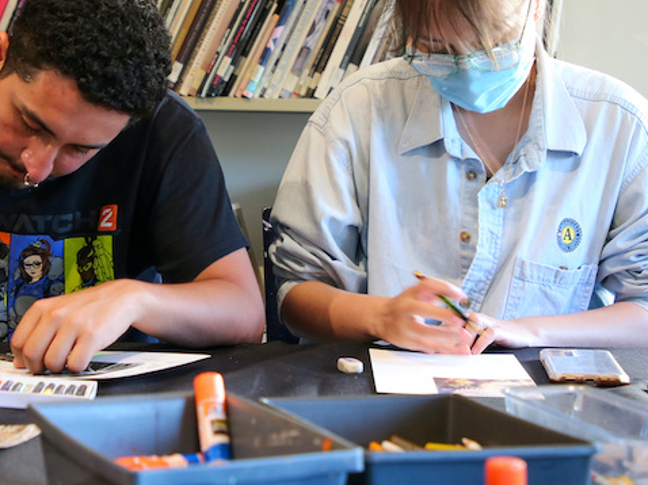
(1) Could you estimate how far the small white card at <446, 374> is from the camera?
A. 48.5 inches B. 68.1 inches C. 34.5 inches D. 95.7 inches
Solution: A.
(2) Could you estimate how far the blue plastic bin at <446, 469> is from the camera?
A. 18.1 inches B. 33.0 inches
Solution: B.
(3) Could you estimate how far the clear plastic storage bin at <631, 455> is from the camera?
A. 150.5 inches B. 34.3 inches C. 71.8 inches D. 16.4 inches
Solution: B.
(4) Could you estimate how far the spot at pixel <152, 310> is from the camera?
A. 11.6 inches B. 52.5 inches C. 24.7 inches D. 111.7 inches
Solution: B.
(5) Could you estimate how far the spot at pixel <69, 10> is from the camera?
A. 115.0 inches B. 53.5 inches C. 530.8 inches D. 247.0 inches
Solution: B.
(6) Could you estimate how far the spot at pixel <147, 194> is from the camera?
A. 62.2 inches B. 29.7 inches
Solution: A.
